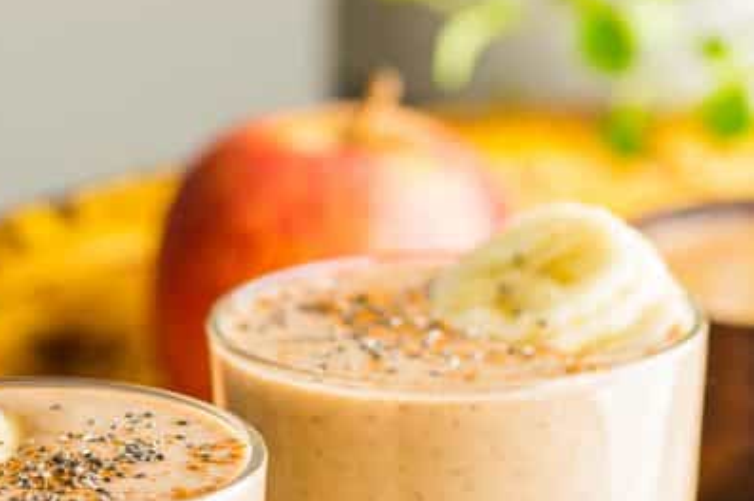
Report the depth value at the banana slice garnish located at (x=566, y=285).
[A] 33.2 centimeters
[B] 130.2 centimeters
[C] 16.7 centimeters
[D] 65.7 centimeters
[D]
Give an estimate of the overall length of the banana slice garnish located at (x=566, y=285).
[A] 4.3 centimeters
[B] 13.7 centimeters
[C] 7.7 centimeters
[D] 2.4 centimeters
[A]
